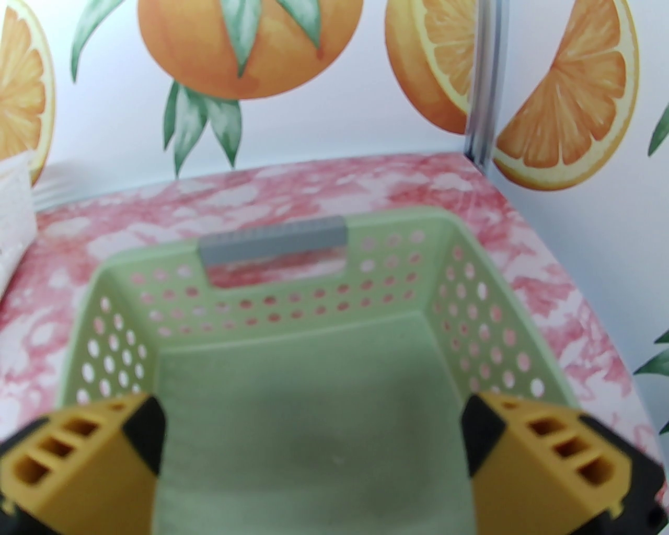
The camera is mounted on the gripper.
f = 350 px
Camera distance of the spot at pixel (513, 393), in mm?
132 mm
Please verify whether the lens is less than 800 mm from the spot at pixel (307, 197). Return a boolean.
true
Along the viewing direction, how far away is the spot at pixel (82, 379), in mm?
125 mm
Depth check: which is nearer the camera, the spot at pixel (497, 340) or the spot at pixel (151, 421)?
the spot at pixel (151, 421)
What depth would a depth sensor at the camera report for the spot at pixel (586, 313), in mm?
218 mm
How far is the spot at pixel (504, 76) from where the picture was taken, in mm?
366 mm
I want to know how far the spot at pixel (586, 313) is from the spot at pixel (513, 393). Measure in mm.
162 mm
